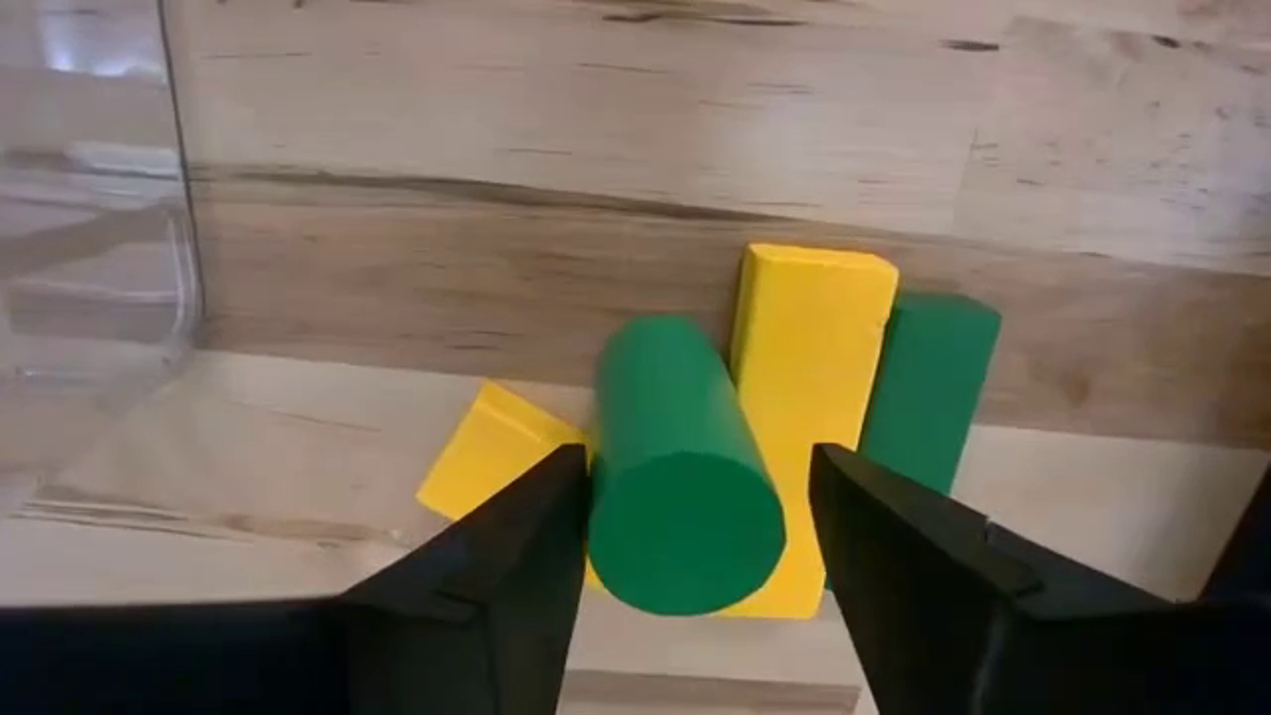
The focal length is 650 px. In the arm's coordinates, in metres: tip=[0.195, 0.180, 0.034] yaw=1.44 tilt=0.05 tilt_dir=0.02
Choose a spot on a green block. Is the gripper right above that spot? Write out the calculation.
Green block: pixel (930, 388)
Where the gripper would land: (712, 468)
Offset right in the picture ~ 0.049 m
Offset up in the picture ~ 0.000 m
Picture right, in the arm's axes = (cos(yaw), sin(yaw)) = (cos(1.44), sin(1.44)) = (0.130, 0.991)
Picture up, in the arm's axes = (-sin(yaw), cos(yaw)) = (-0.991, 0.130)
Move = offset right * picture right + offset up * picture up = 0.049 * (0.130, 0.991) + 0.000 * (-0.991, 0.130) = (0.006, 0.049) m
New position = tip + move = (0.195, 0.180) + (0.006, 0.049) = (0.201, 0.229) m
Length of the move = sqrt(0.006**2 + 0.049**2) = 0.049 m
Lined up (within 0.02 m)? 0.049 >= 0.02, so no
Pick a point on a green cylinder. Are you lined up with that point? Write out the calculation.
Green cylinder: pixel (674, 475)
Where the gripper would land: (712, 468)
Offset right in the picture ~ -0.007 m
Offset up in the picture ~ 0.010 m
Picture right, in the arm's axes = (cos(yaw), sin(yaw)) = (cos(1.44), sin(1.44)) = (0.130, 0.991)
Picture up, in the arm's axes = (-sin(yaw), cos(yaw)) = (-0.991, 0.130)
Move = offset right * picture right + offset up * picture up = -0.007 * (0.130, 0.991) + 0.010 * (-0.991, 0.130) = (-0.011, -0.006) m
New position = tip + move = (0.195, 0.180) + (-0.011, -0.006) = (0.184, 0.174) m
Length of the move = sqrt((-0.011)**2 + (-0.006)**2) = 0.013 m
Lined up (within 0.02 m)? 0.013 < 0.02, so yes
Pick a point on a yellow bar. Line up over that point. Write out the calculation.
Yellow bar: pixel (813, 338)
Where the gripper would land: (712, 468)
Offset right in the picture ~ 0.023 m
Offset up in the picture ~ 0.012 m
Picture right, in the arm's axes = (cos(yaw), sin(yaw)) = (cos(1.44), sin(1.44)) = (0.130, 0.991)
Picture up, in the arm's axes = (-sin(yaw), cos(yaw)) = (-0.991, 0.130)
Move = offset right * picture right + offset up * picture up = 0.023 * (0.130, 0.991) + 0.012 * (-0.991, 0.130) = (-0.009, 0.024) m
New position = tip + move = (0.195, 0.180) + (-0.009, 0.024) = (0.186, 0.204) m
Length of the move = sqrt((-0.009)**2 + 0.024**2) = 0.026 m
Lined up to begin with (within 0.02 m)? 0.026 >= 0.02, so no
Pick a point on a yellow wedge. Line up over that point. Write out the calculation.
Yellow wedge: pixel (487, 447)
Where the gripper would land: (712, 468)
Offset right in the picture ~ -0.046 m
Offset up in the picture ~ -0.013 m (measured in the arm's xy plane; from this camera angle, the point appears above the landing spot)
Picture right, in the arm's axes = (cos(yaw), sin(yaw)) = (cos(1.44), sin(1.44)) = (0.130, 0.991)
Picture up, in the arm's axes = (-sin(yaw), cos(yaw)) = (-0.991, 0.130)
Move = offset right * picture right + offset up * picture up = -0.046 * (0.130, 0.991) + (-0.013) * (-0.991, 0.130) = (0.007, -0.047) m
New position = tip + move = (0.195, 0.180) + (0.007, -0.047) = (0.202, 0.133) m
Length of the move = sqrt(0.007**2 + (-0.047)**2) = 0.048 m
Lined up to begin with (within 0.02 m)? 0.048 >= 0.02, so no
